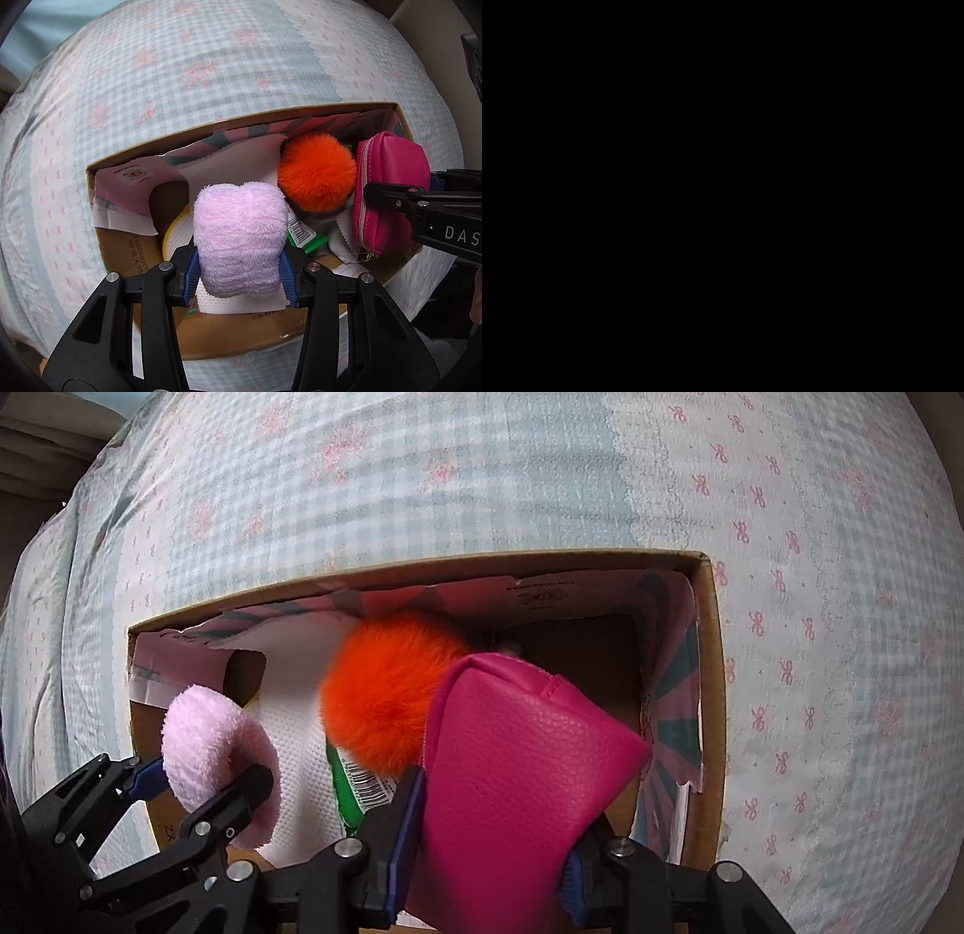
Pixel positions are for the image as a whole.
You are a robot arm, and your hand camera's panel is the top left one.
(1) Looking at the picture, what's the actual width of the fluffy pale pink plush near (239, 238), in centimeters?
Solution: 4.9 cm
